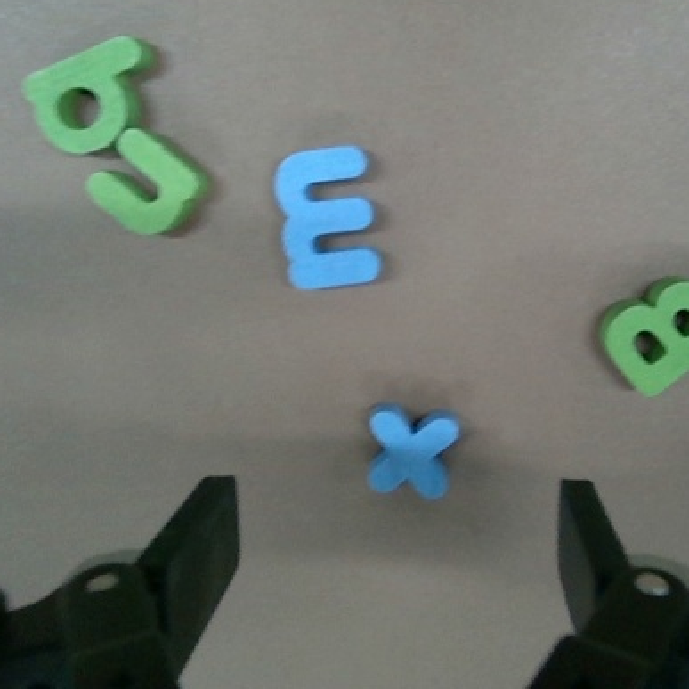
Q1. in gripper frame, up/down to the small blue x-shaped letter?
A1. Up by 0.3 inches.

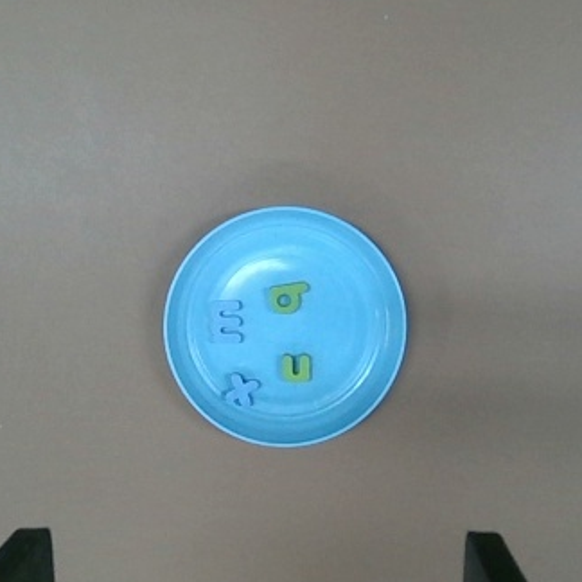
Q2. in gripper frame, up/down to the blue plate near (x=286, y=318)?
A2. Up by 0.6 inches.

